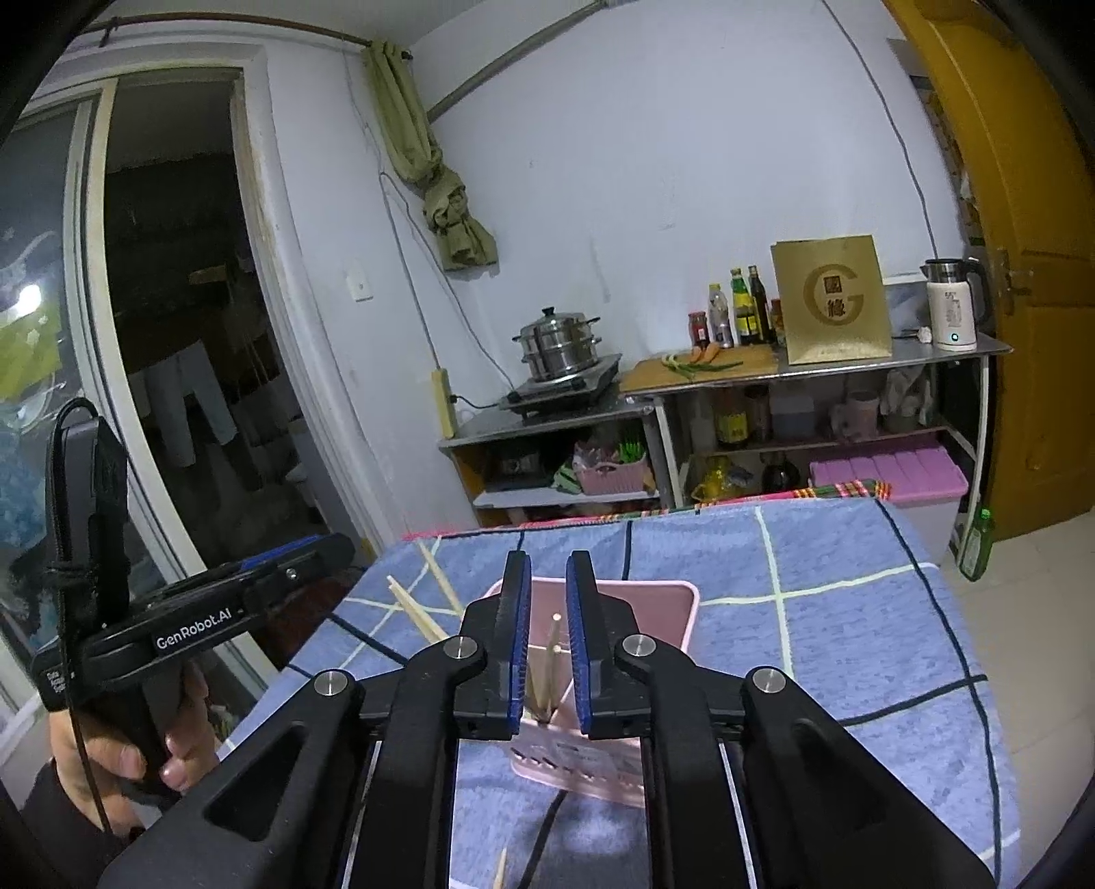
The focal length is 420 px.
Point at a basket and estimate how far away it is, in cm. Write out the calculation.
Location: (602, 479)
Opposite edges: (581, 485), (646, 473)
Size in pixels = √((646 - 581)² + (485 - 473)²) = 66 px
True size ≈ 20.4 cm
Depth = focal length · true size / size in pixels = 420 · 20.4 / 66 = 129.8 cm
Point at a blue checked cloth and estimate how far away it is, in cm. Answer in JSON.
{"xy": [812, 587], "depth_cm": 34.1}
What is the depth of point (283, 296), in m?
1.009
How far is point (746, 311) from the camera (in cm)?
123.1
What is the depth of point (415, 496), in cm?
132.1
